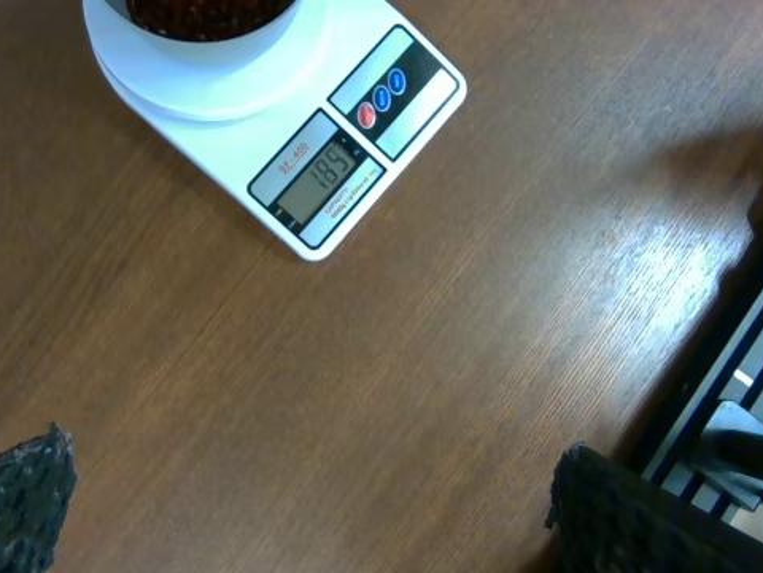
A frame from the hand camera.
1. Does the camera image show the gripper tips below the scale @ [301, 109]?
yes
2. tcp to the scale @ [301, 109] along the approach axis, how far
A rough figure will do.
approximately 10 in
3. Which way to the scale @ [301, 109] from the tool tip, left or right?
left
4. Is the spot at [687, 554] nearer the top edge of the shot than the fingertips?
no
